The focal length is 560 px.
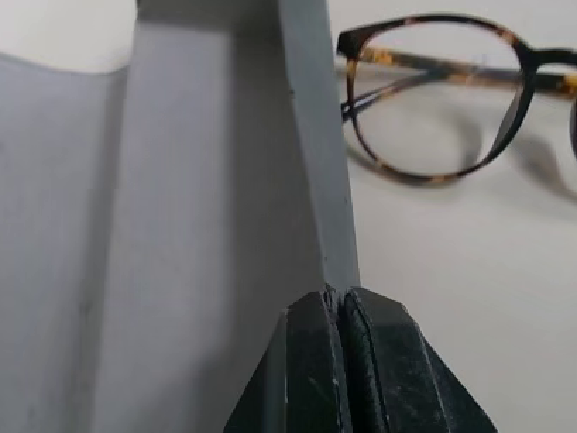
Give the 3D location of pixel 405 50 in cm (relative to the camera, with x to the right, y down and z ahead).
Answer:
(4.2, -5.9, 20.5)

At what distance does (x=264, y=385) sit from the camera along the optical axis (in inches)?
2.68

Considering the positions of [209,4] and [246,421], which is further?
[209,4]

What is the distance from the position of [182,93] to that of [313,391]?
0.127 metres

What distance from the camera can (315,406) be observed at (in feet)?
0.208

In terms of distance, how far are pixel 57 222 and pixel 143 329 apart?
47 millimetres

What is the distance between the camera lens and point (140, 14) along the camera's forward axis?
0.183 m

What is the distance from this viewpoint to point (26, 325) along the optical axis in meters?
0.132

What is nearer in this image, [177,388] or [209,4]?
[177,388]

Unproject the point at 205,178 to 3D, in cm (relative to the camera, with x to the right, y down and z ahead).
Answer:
(-2.3, -1.0, 15.4)

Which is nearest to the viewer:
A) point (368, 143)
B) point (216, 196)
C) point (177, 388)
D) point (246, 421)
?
point (246, 421)

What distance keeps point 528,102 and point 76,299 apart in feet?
0.493

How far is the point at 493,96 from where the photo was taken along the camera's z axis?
0.195 m

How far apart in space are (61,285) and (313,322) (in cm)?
8.6

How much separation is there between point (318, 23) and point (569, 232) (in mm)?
99

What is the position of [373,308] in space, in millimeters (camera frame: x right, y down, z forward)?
(12, 14, 82)

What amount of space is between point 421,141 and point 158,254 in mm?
97

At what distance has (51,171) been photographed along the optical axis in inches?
6.37

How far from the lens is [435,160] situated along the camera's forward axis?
0.607ft

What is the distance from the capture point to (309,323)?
7.8 cm

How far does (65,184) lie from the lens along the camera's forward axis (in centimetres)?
16.0

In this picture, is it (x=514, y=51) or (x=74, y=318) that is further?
(x=514, y=51)

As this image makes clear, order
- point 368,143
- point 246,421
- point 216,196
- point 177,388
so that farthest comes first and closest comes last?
point 368,143 → point 216,196 → point 177,388 → point 246,421
